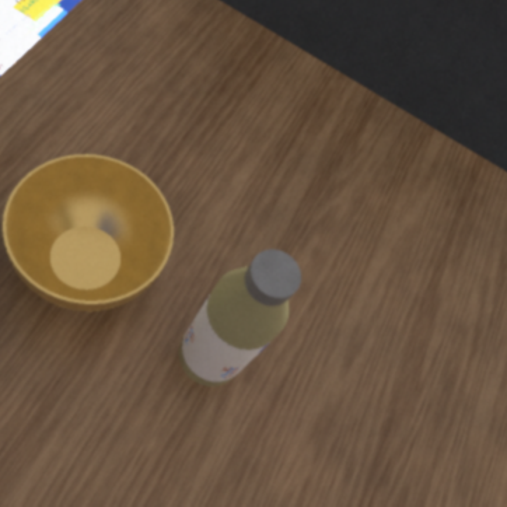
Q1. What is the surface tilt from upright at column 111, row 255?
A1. 90 degrees

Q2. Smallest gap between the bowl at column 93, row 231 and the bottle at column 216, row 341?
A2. 3.9 centimetres

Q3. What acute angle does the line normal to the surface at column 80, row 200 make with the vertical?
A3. 48 degrees

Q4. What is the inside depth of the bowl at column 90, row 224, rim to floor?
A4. 5.6 centimetres

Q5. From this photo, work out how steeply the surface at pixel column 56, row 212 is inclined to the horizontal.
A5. 45 degrees

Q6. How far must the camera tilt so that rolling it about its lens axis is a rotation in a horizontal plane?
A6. 31 degrees

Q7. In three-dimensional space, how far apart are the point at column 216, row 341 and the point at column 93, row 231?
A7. 16.4 centimetres

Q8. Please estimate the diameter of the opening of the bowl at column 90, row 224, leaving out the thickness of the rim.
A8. 11.8 centimetres

